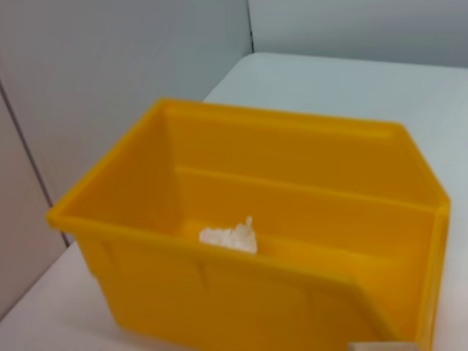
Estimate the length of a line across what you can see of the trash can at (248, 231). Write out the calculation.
Actual size ≈ 24.6 cm
Edge pixels: (50, 211), (444, 251)
Size in the image = √((444 - 50)² + (251 - 211)²) = 396 px
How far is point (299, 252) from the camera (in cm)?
43.4
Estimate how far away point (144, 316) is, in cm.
36.4
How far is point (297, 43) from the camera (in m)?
0.764
